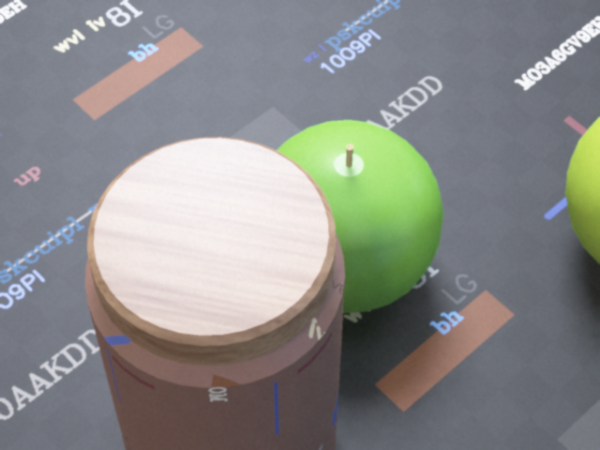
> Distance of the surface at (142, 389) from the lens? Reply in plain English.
Measured from the camera, the surface at (142, 389) is 0.37 metres away.
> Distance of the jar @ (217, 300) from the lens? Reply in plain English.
Measured from the camera, the jar @ (217, 300) is 0.35 metres away.
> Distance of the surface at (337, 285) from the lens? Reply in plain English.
Measured from the camera, the surface at (337, 285) is 0.38 metres away.
